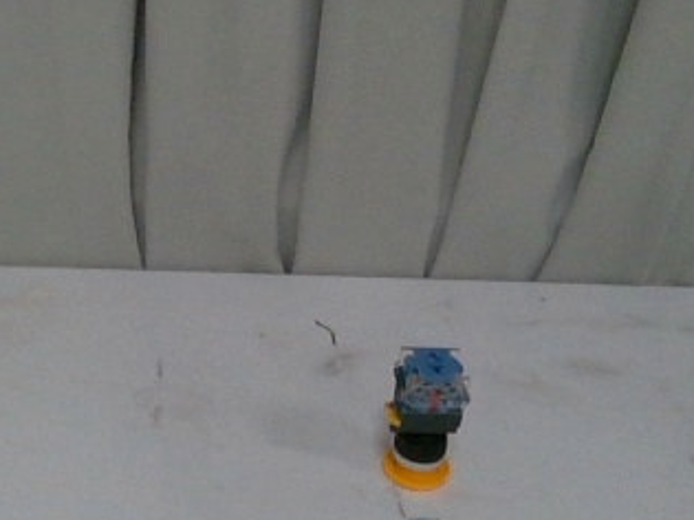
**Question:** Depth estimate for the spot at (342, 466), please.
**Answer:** 501 mm

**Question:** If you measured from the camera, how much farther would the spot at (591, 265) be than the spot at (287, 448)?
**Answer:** 209 mm

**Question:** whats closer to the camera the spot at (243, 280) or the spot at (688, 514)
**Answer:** the spot at (688, 514)

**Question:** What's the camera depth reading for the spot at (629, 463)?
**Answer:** 533 mm

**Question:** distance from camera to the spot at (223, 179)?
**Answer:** 643 mm

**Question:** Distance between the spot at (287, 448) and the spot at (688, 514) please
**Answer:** 225 mm

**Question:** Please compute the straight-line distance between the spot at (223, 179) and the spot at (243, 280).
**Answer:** 86 mm

